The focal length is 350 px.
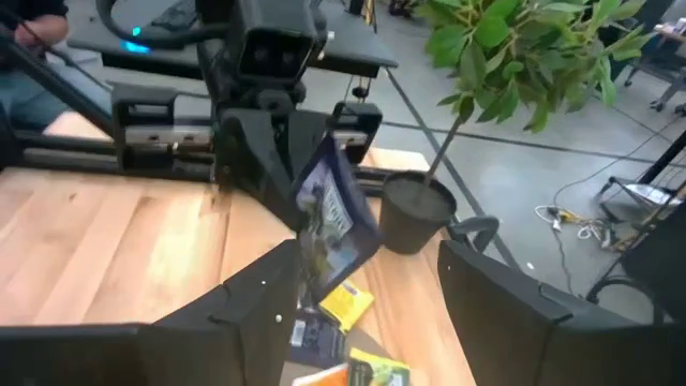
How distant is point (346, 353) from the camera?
41.5 centimetres

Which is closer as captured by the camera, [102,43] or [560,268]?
[102,43]

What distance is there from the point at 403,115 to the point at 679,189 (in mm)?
2222

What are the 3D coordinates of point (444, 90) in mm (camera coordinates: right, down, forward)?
(1179, -1179, 3904)

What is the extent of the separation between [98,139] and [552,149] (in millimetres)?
3664

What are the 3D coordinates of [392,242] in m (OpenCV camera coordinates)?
(0.085, 0.077, 0.558)

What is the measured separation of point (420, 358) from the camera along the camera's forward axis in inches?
17.05

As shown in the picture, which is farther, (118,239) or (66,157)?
(66,157)

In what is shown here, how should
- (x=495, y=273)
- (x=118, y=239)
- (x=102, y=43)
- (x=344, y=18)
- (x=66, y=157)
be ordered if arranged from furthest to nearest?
(x=344, y=18) → (x=102, y=43) → (x=66, y=157) → (x=118, y=239) → (x=495, y=273)

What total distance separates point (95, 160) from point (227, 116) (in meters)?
0.490

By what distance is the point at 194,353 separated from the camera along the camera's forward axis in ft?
0.139

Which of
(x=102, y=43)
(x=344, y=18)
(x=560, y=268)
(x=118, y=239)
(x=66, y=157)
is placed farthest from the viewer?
(x=560, y=268)

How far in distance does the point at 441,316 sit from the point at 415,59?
15.479ft

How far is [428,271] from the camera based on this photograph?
0.552m

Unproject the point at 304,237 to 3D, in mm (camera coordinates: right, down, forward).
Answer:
(-18, 22, 181)

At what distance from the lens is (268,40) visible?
20.5 cm

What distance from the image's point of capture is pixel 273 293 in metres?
0.075

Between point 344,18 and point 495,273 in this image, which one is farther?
point 344,18

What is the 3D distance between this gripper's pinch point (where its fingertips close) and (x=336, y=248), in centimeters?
5.2

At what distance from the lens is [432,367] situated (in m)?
0.428

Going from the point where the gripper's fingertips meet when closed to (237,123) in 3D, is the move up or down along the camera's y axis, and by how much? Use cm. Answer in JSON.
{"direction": "up", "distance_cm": 6.1}

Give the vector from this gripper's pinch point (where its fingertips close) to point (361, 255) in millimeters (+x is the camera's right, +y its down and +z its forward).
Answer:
(-1, 7, 37)

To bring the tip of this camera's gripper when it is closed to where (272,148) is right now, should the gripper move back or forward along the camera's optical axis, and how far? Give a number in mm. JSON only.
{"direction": "forward", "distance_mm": 102}

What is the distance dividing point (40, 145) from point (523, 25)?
0.702m

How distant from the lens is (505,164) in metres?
2.813

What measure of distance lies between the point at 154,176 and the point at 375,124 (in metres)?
0.447

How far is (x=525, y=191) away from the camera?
254.0 centimetres
